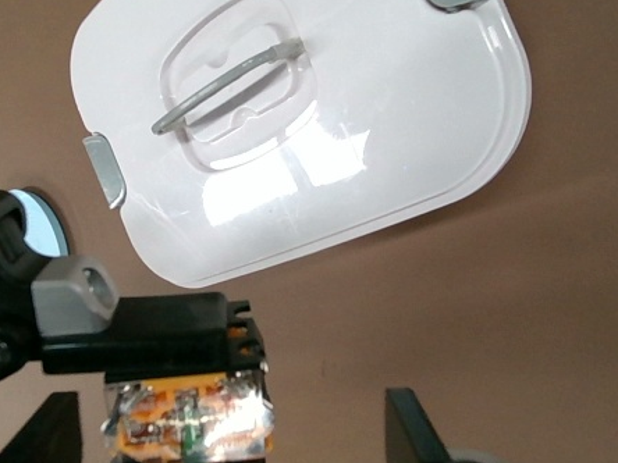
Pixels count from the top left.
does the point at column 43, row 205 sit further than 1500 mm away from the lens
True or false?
false
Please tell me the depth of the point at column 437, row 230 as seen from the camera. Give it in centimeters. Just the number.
45.6
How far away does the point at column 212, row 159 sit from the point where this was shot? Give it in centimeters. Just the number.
37.7
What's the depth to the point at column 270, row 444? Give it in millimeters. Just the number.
202
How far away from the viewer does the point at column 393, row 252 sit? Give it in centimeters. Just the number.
48.4
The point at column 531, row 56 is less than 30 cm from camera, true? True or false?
false
